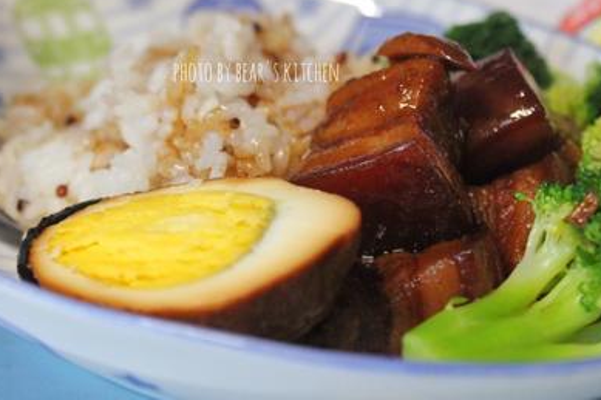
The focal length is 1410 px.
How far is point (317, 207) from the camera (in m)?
0.229
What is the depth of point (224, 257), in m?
0.220
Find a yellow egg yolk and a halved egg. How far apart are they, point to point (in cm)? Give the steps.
Yellow egg yolk: at (161, 238), depth ~ 22.5 cm
Halved egg: at (204, 252), depth ~ 22.1 cm
Difference across the image ~ 0.7 cm
Depth difference = 22.5 - 22.1 = 0.4 cm
Straight-line distance = sqrt(difference across the image**2 + depth difference**2) = sqrt(0.7**2 + 0.4**2) = 0.8 cm
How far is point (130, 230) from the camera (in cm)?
22.9
